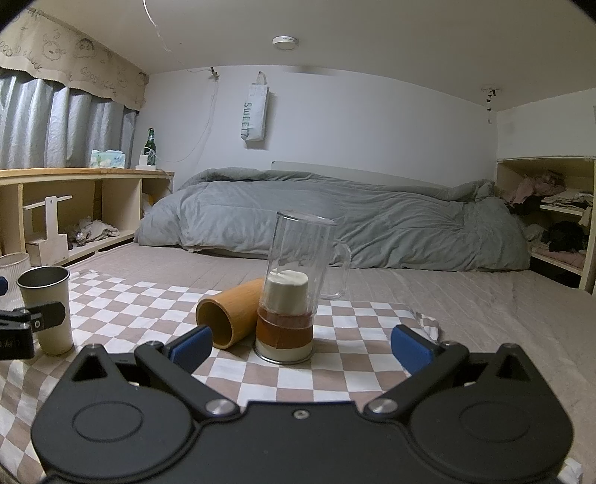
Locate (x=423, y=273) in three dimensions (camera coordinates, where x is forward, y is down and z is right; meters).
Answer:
(1.055, 0.054, 0.478)

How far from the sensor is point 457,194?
138.8 centimetres

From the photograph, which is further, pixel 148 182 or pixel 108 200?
pixel 148 182

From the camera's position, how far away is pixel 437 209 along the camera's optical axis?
4.211ft

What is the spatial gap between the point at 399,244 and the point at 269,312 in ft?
3.020

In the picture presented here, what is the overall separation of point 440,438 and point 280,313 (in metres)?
0.290

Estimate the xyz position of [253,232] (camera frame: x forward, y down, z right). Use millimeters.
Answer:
(1079, -105, -204)

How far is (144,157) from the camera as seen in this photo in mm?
1176

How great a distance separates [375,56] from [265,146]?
0.755 metres

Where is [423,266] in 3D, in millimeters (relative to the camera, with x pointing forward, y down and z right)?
(1106, 27, 502)

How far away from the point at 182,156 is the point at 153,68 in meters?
0.624

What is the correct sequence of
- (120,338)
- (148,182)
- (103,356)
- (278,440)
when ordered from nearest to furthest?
(278,440)
(103,356)
(120,338)
(148,182)

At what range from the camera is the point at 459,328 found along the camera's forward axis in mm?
604

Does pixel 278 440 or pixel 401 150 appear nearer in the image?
pixel 278 440

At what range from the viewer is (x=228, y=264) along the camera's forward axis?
0.981 meters

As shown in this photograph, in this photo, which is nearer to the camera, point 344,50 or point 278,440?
point 278,440

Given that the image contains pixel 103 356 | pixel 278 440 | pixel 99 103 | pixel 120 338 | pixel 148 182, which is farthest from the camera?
pixel 148 182

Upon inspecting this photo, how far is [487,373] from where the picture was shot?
6.4 cm

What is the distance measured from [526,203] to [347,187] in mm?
1057

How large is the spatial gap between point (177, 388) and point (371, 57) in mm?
1503

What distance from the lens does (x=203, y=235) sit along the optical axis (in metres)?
1.047

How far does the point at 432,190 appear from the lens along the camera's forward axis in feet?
4.509

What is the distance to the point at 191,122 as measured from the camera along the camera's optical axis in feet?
4.397
